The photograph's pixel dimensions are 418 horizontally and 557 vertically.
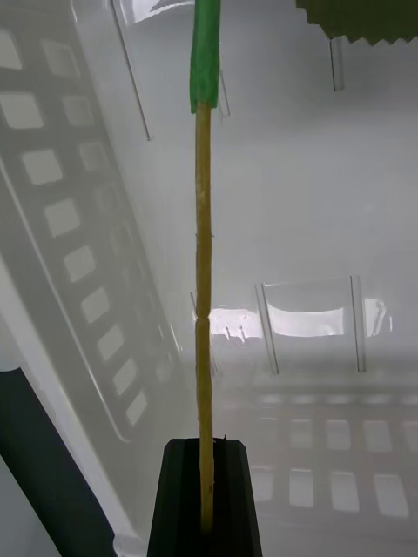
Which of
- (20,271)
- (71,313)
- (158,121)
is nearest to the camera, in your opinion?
(20,271)

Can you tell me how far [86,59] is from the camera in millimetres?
196

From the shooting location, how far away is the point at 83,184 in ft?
0.617

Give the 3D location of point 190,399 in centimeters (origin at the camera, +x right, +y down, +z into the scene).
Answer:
(-1.4, 10.0, 28.2)

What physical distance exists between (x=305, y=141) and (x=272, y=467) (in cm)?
20.6

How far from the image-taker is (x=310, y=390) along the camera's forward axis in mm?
252

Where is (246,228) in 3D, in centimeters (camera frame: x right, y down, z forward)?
(2.5, -3.2, 21.5)

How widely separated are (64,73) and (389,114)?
17.2 centimetres

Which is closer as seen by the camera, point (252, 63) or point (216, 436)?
point (252, 63)

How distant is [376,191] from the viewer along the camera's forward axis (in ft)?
0.616

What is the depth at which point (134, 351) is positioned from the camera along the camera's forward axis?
218 millimetres

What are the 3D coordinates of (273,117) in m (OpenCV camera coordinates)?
(0.036, -0.088, 0.186)

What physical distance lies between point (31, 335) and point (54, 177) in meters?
0.078

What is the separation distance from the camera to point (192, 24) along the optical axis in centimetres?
17.8

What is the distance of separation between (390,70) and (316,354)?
6.79 inches

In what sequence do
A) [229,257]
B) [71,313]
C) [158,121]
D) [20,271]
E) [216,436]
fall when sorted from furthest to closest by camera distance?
[216,436] > [229,257] > [158,121] > [71,313] > [20,271]

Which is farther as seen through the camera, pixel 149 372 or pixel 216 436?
pixel 216 436

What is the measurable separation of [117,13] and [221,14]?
5.8 centimetres

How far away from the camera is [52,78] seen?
0.174 meters

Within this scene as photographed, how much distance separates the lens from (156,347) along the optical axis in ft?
0.792

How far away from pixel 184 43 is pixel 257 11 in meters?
0.040

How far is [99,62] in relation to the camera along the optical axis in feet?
0.641

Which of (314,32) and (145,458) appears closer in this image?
(314,32)
